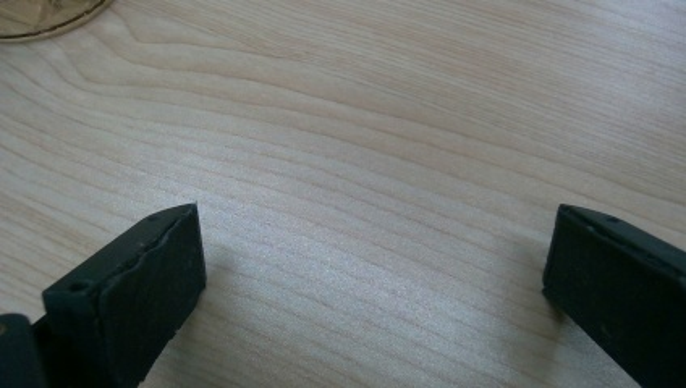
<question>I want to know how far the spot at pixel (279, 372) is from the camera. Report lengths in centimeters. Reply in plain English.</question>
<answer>In this image, the depth of the spot at pixel (279, 372) is roughly 9.5 centimeters.</answer>
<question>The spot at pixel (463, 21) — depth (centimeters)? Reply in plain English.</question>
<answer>Along the camera's viewing axis, the spot at pixel (463, 21) is 14.7 centimeters out.</answer>
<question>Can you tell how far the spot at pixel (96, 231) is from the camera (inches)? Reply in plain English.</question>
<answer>Relative to the camera, the spot at pixel (96, 231) sits at a depth of 4.4 inches.</answer>
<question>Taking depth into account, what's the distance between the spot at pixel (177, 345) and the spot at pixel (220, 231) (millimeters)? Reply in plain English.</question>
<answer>Straight-line distance, the spot at pixel (177, 345) to the spot at pixel (220, 231): 36 millimeters.</answer>
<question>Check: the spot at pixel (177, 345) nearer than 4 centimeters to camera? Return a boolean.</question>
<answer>False</answer>
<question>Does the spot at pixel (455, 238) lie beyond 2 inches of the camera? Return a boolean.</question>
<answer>True</answer>
